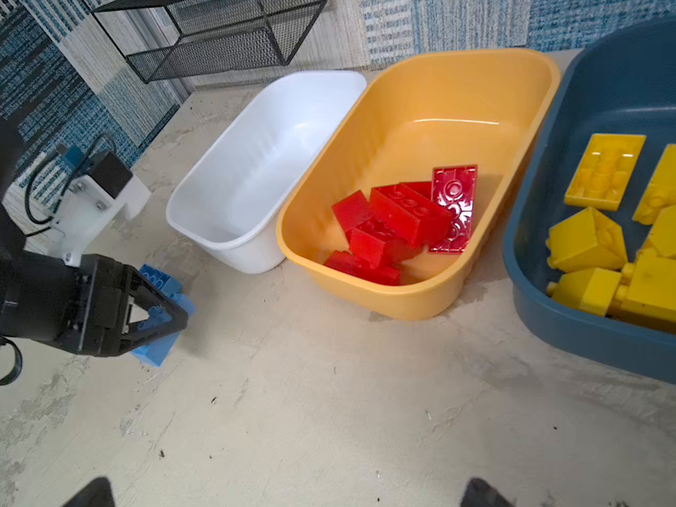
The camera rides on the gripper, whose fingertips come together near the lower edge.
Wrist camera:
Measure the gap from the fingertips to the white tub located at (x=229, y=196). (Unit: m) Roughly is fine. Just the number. 0.42
